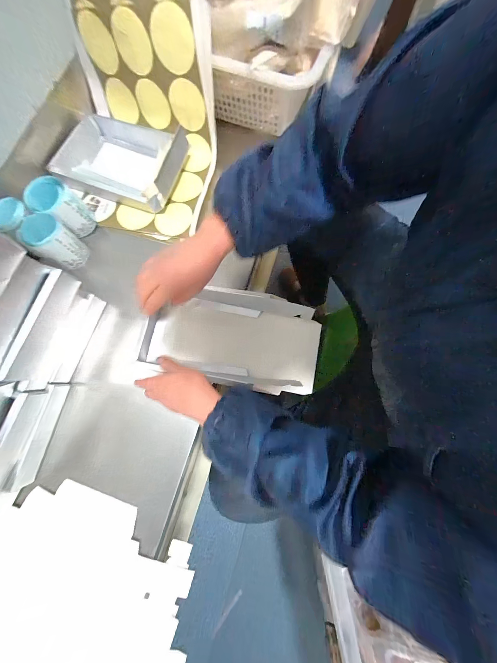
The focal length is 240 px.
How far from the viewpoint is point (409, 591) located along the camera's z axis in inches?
7.13

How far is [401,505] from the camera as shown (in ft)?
0.730

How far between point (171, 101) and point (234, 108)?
0.130 m

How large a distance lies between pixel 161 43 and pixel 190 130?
124 mm

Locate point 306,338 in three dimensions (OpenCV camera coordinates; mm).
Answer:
(111, 13, 451)

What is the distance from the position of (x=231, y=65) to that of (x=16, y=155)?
0.446 m

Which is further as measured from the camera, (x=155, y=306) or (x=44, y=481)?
(x=44, y=481)

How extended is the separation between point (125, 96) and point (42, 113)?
0.557 ft

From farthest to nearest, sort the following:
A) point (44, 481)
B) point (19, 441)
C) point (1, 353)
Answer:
point (44, 481)
point (19, 441)
point (1, 353)

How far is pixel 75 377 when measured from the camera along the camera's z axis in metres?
0.441

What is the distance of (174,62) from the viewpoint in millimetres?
422

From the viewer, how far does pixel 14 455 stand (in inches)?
13.89

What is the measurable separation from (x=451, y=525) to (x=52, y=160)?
815mm

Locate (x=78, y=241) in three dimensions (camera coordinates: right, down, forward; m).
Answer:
(-0.331, -0.175, 0.459)

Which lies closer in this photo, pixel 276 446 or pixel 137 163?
pixel 276 446

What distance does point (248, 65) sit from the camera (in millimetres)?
406

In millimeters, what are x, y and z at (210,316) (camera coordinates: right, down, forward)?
(-73, -29, 451)

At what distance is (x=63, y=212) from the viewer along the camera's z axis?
42.5 centimetres

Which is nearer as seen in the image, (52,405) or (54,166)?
(52,405)

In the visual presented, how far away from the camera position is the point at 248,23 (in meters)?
0.369

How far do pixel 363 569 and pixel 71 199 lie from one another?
0.659m

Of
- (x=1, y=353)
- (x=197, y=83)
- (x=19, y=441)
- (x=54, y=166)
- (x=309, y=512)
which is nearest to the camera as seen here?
(x=309, y=512)

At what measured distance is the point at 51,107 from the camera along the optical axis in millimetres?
499
